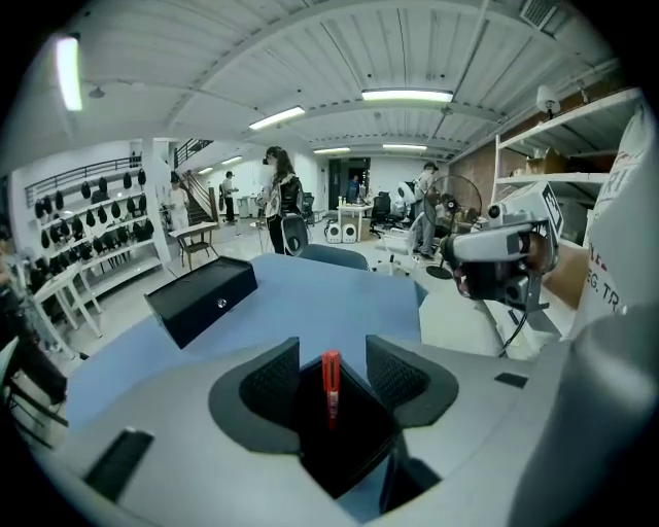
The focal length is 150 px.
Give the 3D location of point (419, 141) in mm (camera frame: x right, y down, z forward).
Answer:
(2480, -3417, 3356)

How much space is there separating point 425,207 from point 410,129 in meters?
2.597

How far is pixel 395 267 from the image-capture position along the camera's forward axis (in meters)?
2.250

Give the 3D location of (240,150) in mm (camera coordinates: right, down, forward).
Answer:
(-3021, -3755, 4093)

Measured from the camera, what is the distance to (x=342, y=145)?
409.2 centimetres

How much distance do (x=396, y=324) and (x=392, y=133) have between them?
199.53 inches

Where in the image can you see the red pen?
(332, 386)

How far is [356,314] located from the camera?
1.088 feet

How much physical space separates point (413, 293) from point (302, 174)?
5.141 metres

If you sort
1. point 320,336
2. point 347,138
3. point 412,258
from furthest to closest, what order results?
point 347,138 → point 412,258 → point 320,336

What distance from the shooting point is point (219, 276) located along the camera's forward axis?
0.324 m

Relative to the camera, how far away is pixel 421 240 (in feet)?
8.871

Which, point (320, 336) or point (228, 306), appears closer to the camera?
point (320, 336)

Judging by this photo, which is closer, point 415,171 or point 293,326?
point 293,326

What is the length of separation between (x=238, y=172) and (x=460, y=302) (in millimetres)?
6572

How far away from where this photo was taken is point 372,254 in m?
2.733

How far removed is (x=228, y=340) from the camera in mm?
248

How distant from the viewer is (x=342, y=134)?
146.10 inches

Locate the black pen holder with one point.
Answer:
(345,442)
